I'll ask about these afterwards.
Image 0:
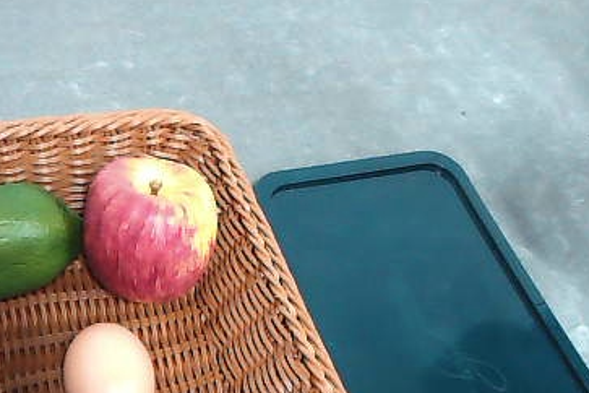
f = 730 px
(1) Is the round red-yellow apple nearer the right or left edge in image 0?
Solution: Left
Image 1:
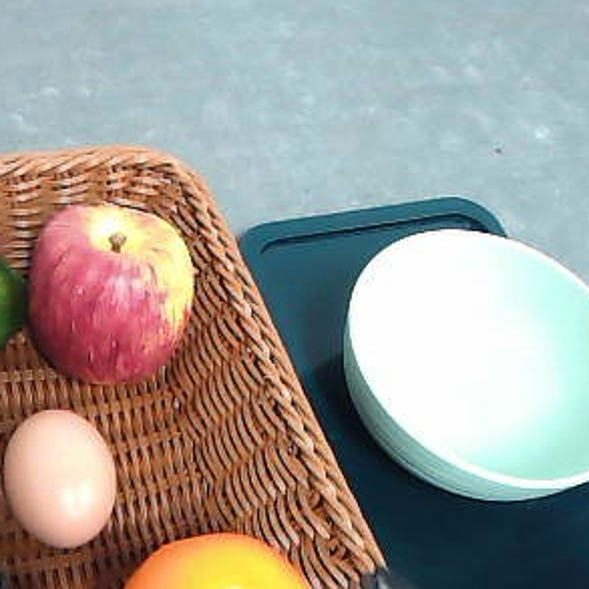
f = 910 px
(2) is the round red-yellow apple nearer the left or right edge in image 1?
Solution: Left
